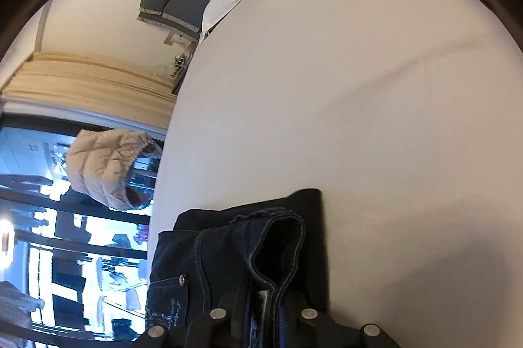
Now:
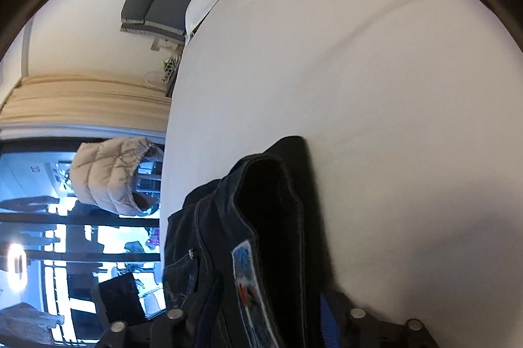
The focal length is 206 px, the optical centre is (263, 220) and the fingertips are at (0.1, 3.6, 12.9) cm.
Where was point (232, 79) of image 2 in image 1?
[244, 92]
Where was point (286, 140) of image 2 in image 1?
[303, 192]
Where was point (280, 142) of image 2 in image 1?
[297, 193]
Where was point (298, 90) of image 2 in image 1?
[321, 123]
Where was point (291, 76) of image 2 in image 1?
[315, 104]
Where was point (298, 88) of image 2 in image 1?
[322, 120]
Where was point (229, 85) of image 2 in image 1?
[240, 98]
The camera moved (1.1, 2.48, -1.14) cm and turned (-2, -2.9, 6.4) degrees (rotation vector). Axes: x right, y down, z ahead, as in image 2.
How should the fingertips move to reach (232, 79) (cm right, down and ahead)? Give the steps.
Same point in image 1: (244, 92)
Lens distortion: too large to triangulate
Estimated depth: about 24.0 cm
Right of the camera: about -4.4 cm
Down from the camera: about -20.1 cm
From the fingertips = (right, down, depth) - fingertips = (-4.4, -20.1, 24.0) - (0.1, 3.6, 12.9) = (-4.5, -23.7, 11.1) cm
Would the fingertips close on that exact spot? no
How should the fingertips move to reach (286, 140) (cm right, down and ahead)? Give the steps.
Same point in image 1: (303, 192)
Lens distortion: too large to triangulate
Estimated depth: about 13.5 cm
Right of the camera: about 1.6 cm
Down from the camera: about -5.5 cm
From the fingertips = (right, down, depth) - fingertips = (1.6, -5.5, 13.5) - (0.1, 3.6, 12.9) = (1.5, -9.1, 0.6) cm
Would the fingertips close on that exact spot? no
